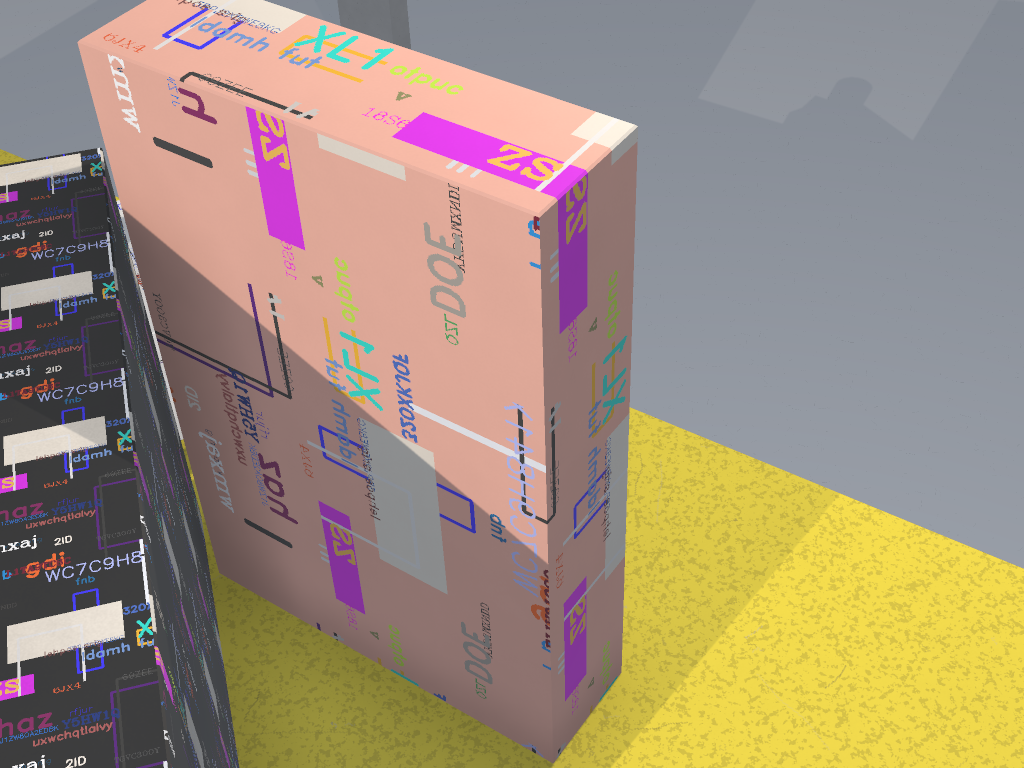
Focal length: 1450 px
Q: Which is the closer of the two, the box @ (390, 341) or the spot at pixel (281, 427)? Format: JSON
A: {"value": "box @ (390, 341)"}
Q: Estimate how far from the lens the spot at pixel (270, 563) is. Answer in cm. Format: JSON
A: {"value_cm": 65.6}
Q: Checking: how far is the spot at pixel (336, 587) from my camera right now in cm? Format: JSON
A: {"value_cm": 63.2}
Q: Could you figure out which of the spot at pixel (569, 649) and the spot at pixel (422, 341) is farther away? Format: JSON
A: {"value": "spot at pixel (569, 649)"}
